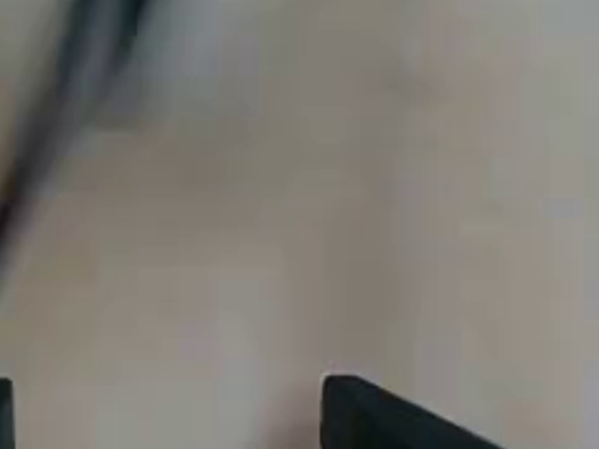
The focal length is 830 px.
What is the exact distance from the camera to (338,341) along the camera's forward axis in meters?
0.187

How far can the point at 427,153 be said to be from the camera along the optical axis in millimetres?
238

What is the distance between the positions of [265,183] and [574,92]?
4.62 inches

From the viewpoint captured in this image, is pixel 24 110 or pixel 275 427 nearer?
pixel 275 427

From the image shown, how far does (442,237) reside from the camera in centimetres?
22.0

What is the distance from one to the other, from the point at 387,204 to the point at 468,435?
0.427ft

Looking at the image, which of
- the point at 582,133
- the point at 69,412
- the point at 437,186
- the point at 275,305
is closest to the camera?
the point at 69,412

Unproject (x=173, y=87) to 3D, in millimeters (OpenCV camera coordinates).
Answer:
(-33, -36, 219)

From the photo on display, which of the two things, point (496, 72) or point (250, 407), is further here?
point (496, 72)

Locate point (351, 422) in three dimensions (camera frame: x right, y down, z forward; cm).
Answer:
(0.6, 2.3, 9.8)

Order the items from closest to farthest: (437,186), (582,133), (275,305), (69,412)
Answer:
(69,412), (275,305), (437,186), (582,133)

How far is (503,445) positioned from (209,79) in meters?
0.115

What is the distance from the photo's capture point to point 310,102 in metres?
0.235

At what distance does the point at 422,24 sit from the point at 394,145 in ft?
0.194

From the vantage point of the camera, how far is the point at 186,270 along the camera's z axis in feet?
0.601

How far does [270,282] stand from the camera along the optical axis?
190 millimetres

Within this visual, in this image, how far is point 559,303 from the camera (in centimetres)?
21.9

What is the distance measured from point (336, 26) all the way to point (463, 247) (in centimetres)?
8.2

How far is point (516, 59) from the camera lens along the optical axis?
28.1 centimetres

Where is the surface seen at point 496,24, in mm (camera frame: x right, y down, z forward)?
(60, -63, 291)

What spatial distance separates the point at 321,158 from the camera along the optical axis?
0.728 feet

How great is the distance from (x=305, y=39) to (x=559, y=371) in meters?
0.114

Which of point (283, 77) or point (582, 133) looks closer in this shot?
point (283, 77)
